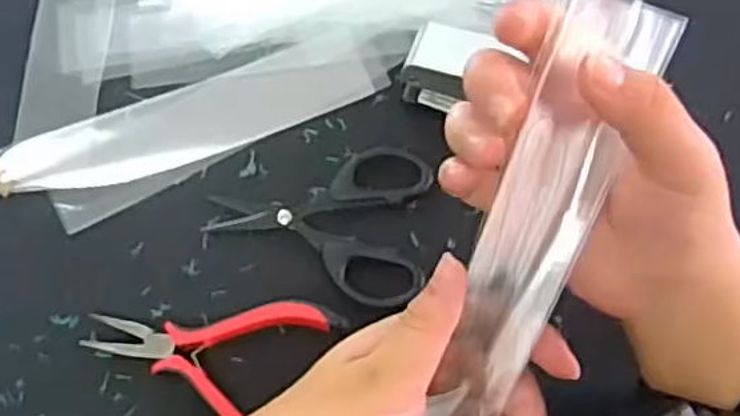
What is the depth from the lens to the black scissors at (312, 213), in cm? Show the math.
Edge pixels: (212, 197), (423, 196)
Physical size parallel to the image plane ~ 10.5 cm
Apparent size = sqrt((423 - 212)**2 + (197 - 196)**2) = 211 px
Focal length ~ 800 px
Depth = focal length * physical size / apparent size = 800 * 10.5 / 211 = 39.8 cm
